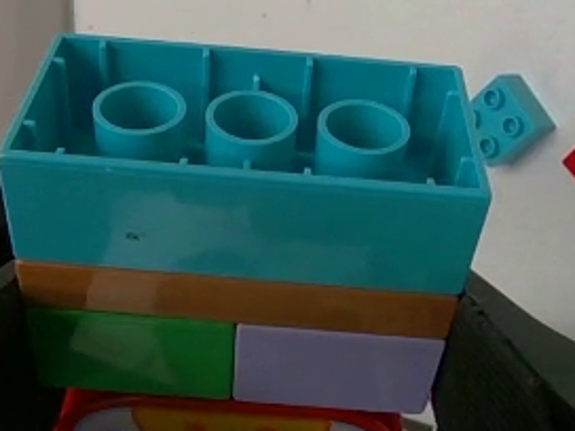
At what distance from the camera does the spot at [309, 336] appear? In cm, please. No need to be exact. ~12 centimeters
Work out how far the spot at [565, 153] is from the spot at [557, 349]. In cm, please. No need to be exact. ~30 centimeters
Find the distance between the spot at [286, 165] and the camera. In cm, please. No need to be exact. ~12 centimeters
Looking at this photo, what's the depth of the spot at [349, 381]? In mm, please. ~130 millimeters
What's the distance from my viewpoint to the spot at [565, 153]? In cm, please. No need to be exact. ~39 centimeters
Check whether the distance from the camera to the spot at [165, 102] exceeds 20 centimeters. no
